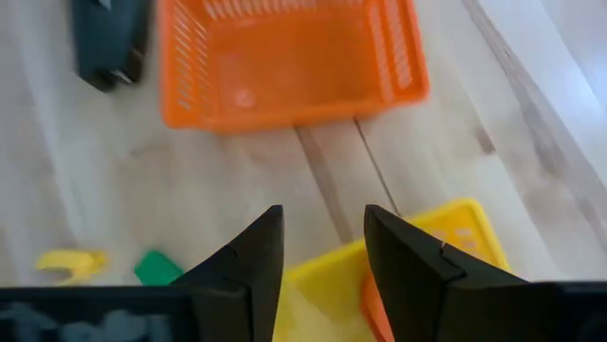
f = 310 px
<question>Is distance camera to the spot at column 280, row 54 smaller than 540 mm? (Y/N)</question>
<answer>Y</answer>
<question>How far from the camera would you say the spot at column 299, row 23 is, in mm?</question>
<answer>Approximately 239 mm.</answer>
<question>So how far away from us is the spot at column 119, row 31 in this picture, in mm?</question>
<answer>Around 214 mm.</answer>
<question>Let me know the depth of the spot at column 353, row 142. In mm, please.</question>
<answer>Depth: 225 mm.</answer>
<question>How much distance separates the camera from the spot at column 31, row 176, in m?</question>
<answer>Looks like 0.226 m.</answer>
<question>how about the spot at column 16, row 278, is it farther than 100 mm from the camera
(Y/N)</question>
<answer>Y</answer>
